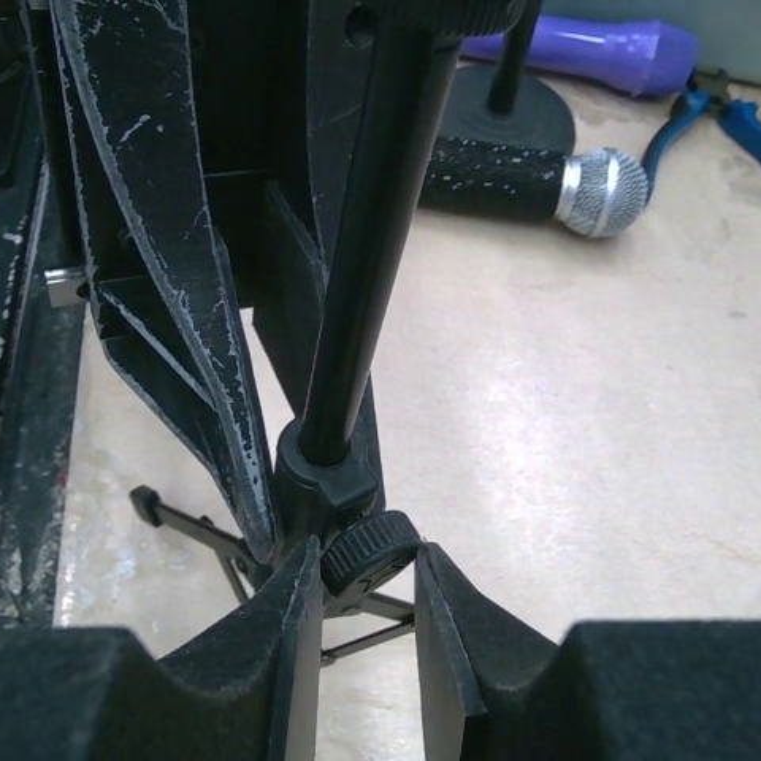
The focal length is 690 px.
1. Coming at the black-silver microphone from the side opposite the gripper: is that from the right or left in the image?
Right
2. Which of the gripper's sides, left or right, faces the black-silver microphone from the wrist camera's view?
Right
